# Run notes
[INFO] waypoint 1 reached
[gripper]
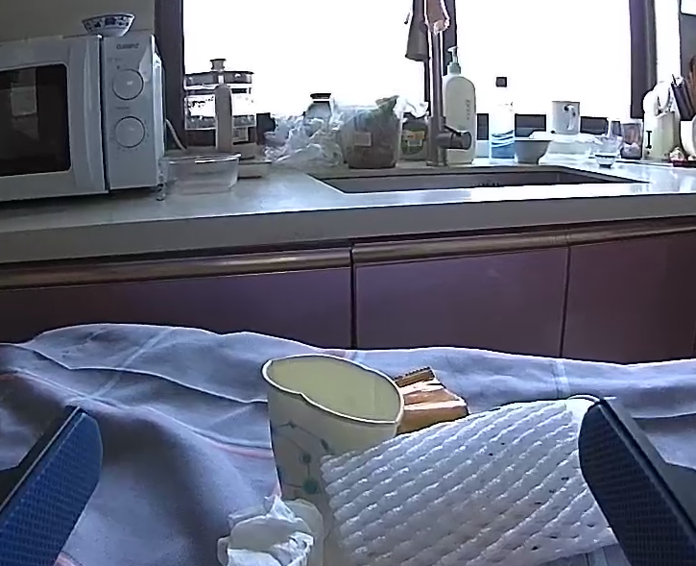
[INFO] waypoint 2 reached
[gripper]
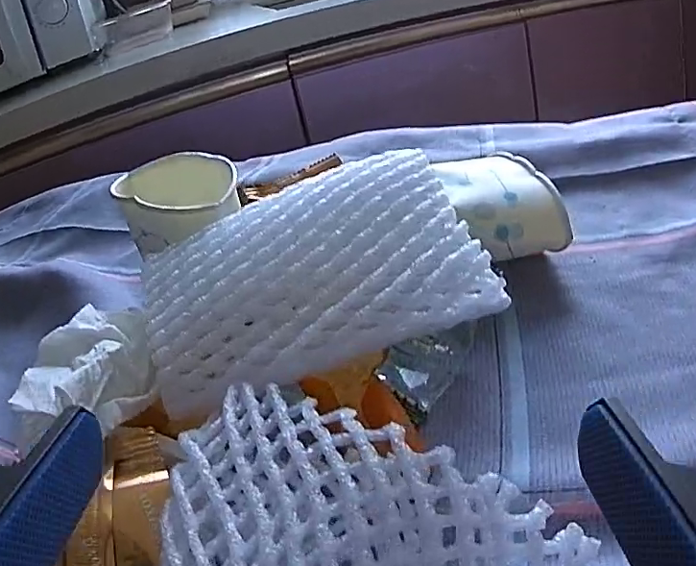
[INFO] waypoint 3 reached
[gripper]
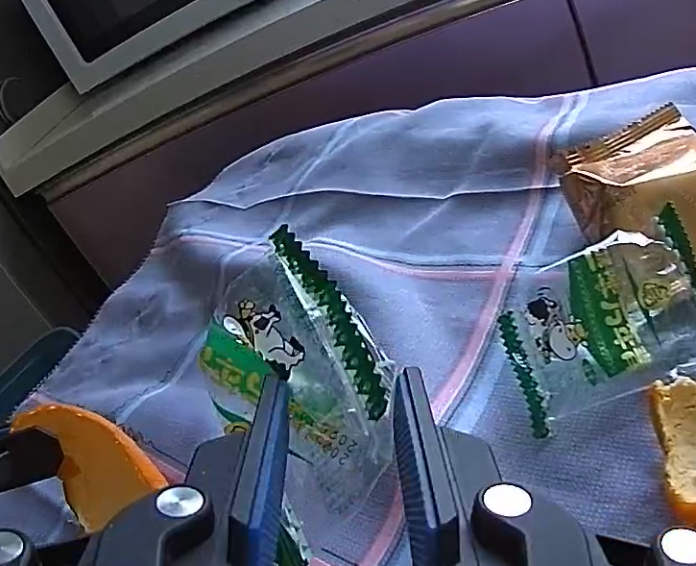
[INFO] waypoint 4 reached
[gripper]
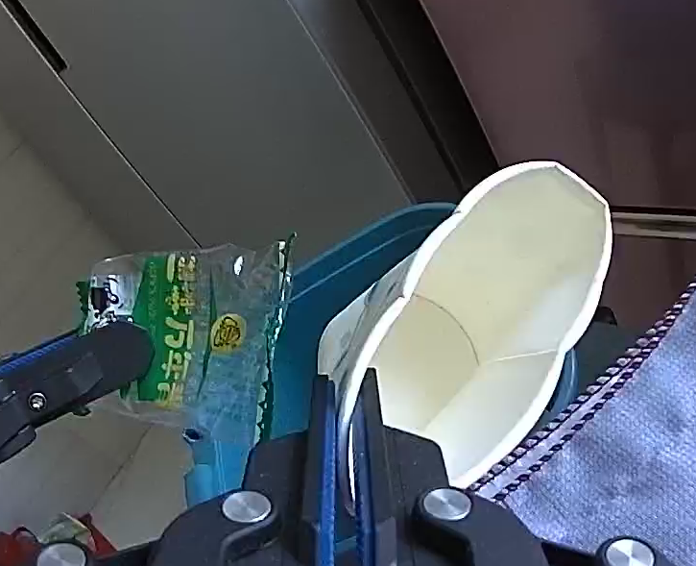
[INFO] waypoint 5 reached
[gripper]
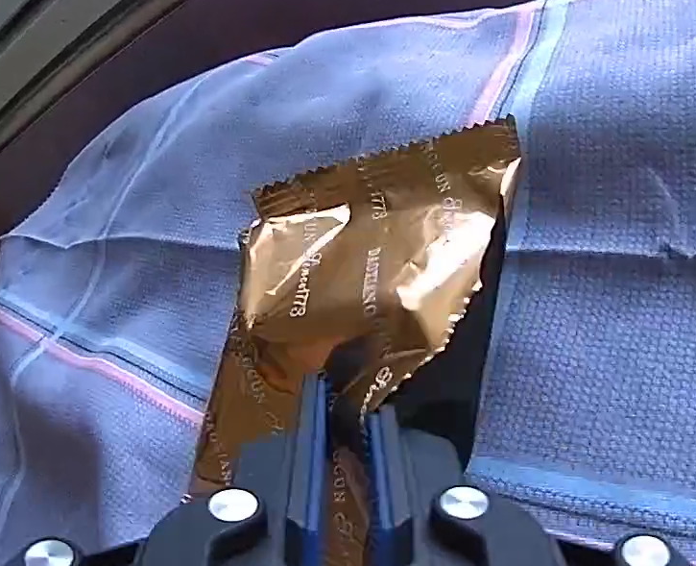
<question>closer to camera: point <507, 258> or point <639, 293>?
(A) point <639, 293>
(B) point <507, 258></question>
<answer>A</answer>
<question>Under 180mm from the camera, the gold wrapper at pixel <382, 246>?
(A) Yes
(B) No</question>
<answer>A</answer>
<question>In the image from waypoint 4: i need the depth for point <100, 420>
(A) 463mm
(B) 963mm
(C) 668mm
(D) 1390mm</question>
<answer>D</answer>
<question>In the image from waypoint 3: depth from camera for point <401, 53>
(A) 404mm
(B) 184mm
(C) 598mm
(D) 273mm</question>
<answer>C</answer>
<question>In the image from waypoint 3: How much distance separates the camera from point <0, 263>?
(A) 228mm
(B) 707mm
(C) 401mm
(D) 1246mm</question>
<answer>B</answer>
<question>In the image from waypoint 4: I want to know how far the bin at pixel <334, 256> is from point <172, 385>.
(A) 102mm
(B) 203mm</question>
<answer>B</answer>
